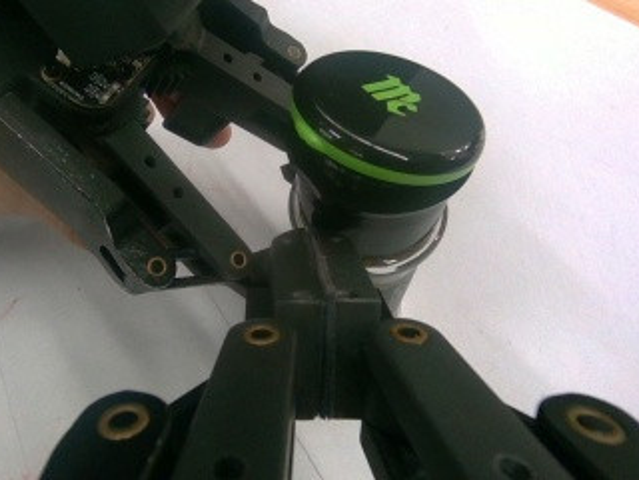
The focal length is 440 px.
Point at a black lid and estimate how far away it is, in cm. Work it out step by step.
Pixel: (386, 117)
Endpoints: (296, 82), (477, 154)
Apparent size = sqrt((477 - 296)^2 + (154 - 82)^2) = 195 px
True size ≈ 4.0 cm
Distance = focal length * true size / apparent size = 440 * 4.0 / 195 = 9.0 cm
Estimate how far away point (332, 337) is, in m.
0.074
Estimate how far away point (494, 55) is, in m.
0.255
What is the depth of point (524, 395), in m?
0.161
